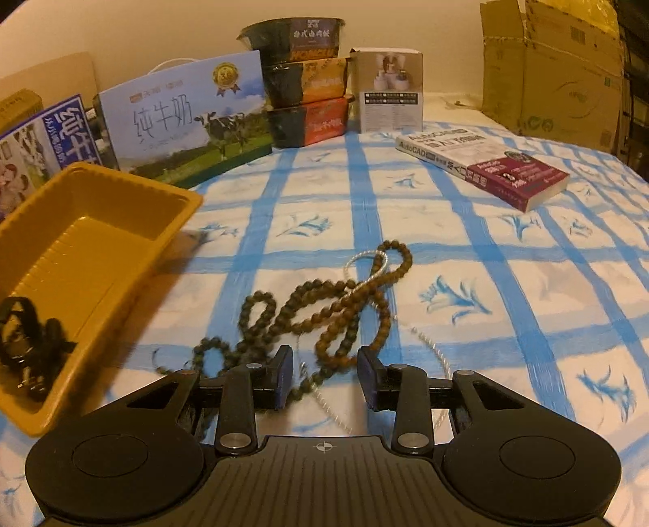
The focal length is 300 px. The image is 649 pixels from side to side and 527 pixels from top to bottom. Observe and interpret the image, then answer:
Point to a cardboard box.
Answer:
(556, 69)

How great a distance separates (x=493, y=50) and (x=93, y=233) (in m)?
1.039

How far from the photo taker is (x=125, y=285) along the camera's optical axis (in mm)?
195

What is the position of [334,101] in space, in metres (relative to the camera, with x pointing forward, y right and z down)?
(0.523, 0.021, -0.353)

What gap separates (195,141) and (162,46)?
100.2cm

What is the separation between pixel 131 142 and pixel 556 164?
75.1cm

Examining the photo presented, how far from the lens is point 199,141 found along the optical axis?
41.4 cm

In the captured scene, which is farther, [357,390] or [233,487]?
[357,390]

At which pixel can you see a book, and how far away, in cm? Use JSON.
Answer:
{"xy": [487, 162], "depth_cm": 38.7}

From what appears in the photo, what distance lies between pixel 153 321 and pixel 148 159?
276 mm

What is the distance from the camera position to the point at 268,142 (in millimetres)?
511

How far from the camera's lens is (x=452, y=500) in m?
0.038

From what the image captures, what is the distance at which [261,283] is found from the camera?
0.841 ft

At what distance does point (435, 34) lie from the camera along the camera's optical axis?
0.810 meters

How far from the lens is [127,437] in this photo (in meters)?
0.049

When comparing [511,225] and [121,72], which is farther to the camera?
[121,72]

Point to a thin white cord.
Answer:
(433, 348)

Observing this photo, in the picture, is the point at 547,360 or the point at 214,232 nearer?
the point at 547,360

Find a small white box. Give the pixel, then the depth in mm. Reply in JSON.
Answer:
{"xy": [390, 89], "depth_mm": 506}

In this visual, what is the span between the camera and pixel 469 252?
10.36 inches

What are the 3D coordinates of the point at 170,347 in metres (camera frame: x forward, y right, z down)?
(0.209, -0.118, 0.053)
